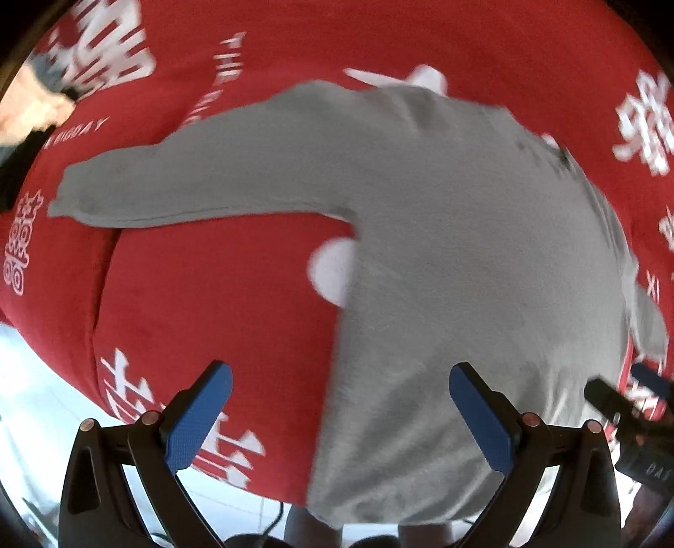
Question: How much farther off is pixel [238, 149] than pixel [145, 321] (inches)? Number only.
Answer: 1.2

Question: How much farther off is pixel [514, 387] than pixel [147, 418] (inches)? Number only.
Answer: 5.0

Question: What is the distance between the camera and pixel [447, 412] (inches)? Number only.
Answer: 7.0

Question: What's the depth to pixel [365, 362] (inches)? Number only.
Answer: 7.1

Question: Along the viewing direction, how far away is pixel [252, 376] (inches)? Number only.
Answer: 7.3

